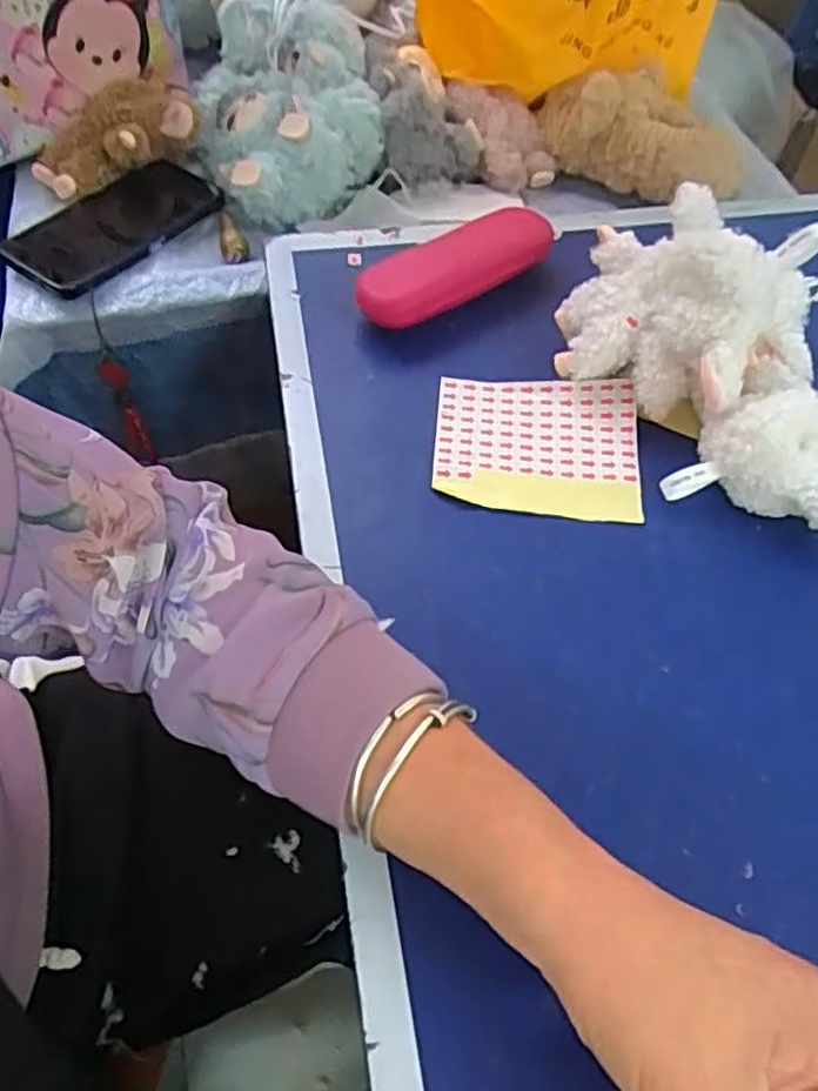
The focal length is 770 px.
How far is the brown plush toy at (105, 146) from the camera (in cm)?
60.1
